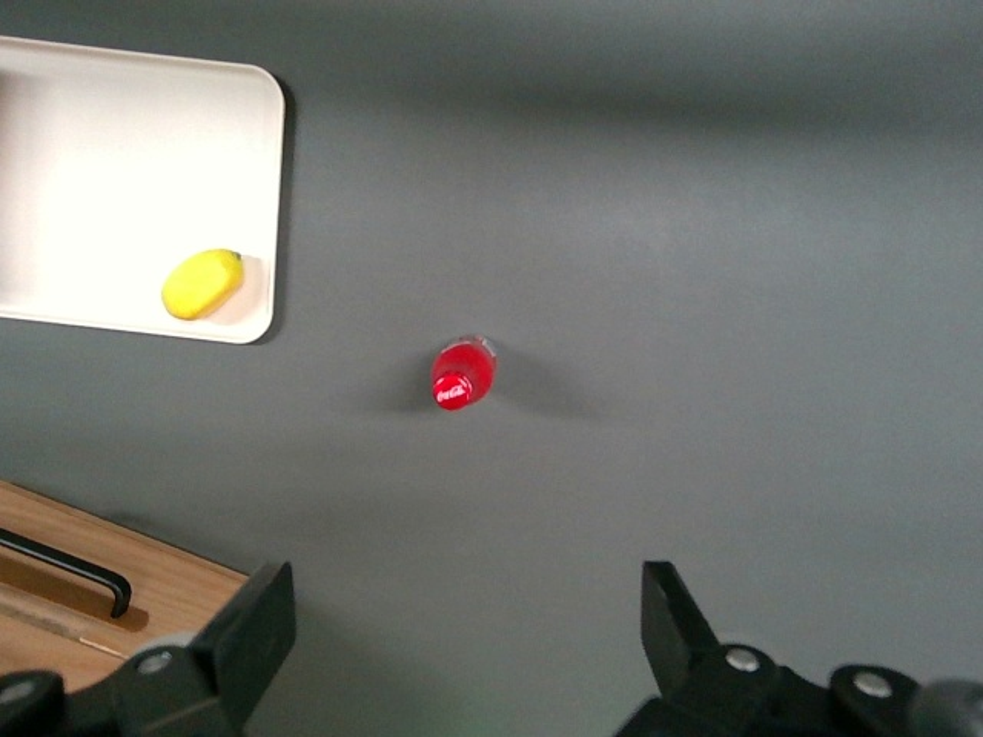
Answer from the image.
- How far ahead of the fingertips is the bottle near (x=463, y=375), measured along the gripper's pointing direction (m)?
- Roughly 0.276 meters ahead of the tips.
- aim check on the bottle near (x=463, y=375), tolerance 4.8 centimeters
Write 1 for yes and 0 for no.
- 1
